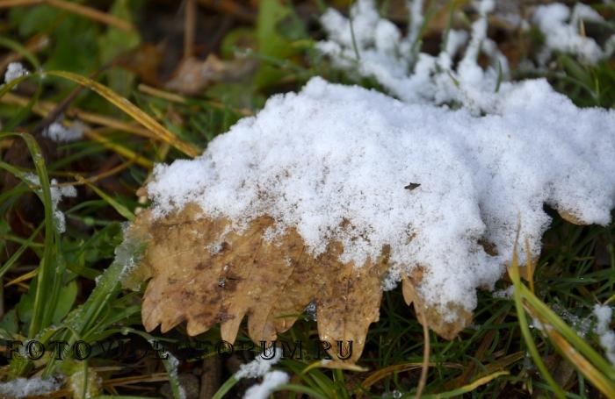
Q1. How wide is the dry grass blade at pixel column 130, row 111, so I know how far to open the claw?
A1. 3 mm

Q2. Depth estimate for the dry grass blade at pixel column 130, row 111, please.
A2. 225 mm

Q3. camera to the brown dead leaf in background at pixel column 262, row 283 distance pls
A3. 190 mm

